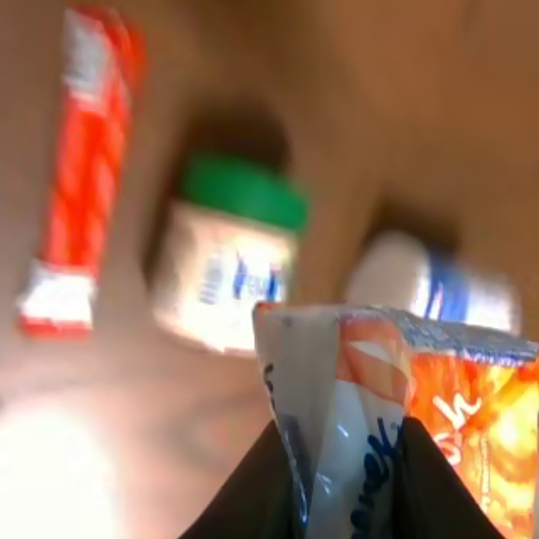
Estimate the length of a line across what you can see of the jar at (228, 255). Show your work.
Real span ≈ 6.1 cm
Opposite edges: (166, 237), (291, 273)
Span in pixels = √((291 − 166)² + (273 − 237)²) = 130 px
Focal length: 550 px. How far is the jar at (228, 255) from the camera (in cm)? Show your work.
Depth = focal length × real span / span in pixels = 550 × 6.1 / 130 = 25.8 cm
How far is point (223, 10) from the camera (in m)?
0.29
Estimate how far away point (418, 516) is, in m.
0.06
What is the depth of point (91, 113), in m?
0.27
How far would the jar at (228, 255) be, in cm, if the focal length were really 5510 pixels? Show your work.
Depth = focal length × real span / span in pixels = 5510 × 6.1 / 130 = 258.5 cm
